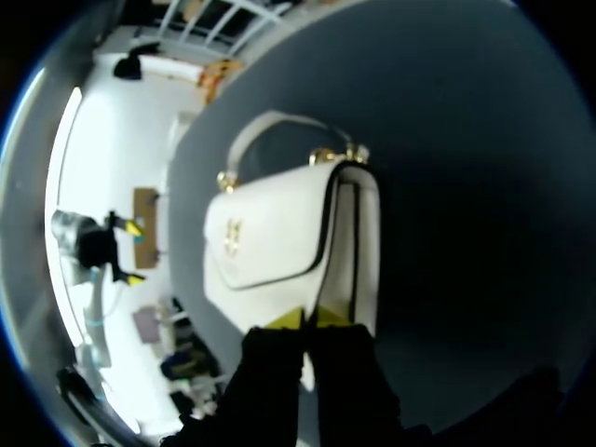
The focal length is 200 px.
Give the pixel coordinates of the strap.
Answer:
(270, 125)

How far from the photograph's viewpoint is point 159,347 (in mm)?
1927

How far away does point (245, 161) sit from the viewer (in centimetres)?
25.9

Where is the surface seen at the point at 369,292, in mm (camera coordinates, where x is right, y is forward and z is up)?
(42, 126, -42)

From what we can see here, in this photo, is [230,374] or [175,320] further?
[175,320]

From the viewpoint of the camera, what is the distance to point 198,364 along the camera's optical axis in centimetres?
194.9

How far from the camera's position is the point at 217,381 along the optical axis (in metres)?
2.199

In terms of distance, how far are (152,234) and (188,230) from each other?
5.765 ft

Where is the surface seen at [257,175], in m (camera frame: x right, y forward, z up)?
(-0.062, 0.236, 0.070)

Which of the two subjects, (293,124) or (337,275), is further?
(293,124)

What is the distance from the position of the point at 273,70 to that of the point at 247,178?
177 mm

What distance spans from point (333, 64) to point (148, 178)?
2.712 metres

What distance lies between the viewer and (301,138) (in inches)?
7.30

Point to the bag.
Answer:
(270,242)

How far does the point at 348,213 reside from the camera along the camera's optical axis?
12.5cm

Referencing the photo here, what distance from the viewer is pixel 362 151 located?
14.0 centimetres

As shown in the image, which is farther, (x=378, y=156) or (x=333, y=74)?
(x=333, y=74)

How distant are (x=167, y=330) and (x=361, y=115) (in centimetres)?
287.0

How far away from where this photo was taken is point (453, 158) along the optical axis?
0.313ft
